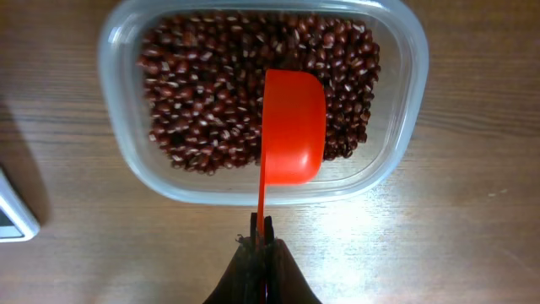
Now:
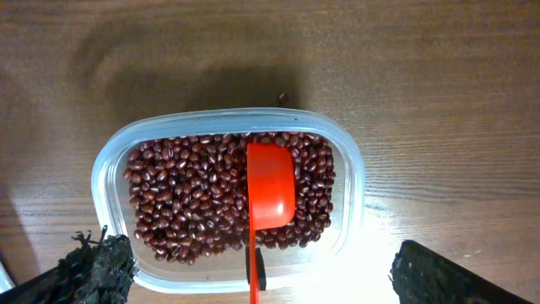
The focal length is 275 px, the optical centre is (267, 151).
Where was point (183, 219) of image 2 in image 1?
[204, 123]
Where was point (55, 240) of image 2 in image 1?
[57, 150]
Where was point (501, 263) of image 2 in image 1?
[523, 204]
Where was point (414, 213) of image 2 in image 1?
[447, 145]
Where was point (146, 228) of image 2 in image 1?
[162, 130]
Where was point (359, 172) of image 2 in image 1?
[420, 73]
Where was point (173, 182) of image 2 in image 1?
[195, 77]
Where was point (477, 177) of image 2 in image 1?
[525, 109]
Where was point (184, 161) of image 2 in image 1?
[209, 52]
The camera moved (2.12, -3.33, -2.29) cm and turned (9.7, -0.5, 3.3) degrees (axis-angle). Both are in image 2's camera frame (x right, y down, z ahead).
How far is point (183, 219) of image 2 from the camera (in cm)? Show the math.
Same point in image 1: (204, 123)
Lens distortion: small
With the camera's turn undone = (204, 123) rotated by (-9.7, 0.5, -3.3) degrees = (206, 173)
Shift in y = 173 - 219 = -46 px
Pixels from centre = 173 - 151 = 22 px
Depth = (focal length * move down - pixels from centre * move ahead) / shift = (275 * (-3.33) - 22 * (-2.29)) / (-46) = (-915.75 - (-50.38)) / (-46) = -865.37 / (-46) = 18.8 cm
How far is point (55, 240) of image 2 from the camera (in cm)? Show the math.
Same point in image 1: (57, 150)
Lens distortion: small
With the camera's turn undone = (57, 150) rotated by (-9.7, 0.5, -3.3) degrees = (59, 209)
Shift in y = 209 - 240 = -31 px
Pixels from centre = 209 - 151 = 58 px
Depth = (focal length * move down - pixels from centre * move ahead) / shift = (275 * (-3.33) - 58 * (-2.29)) / (-31) = (-915.75 - (-132.82)) / (-31) = -782.93 / (-31) = 25.3 cm
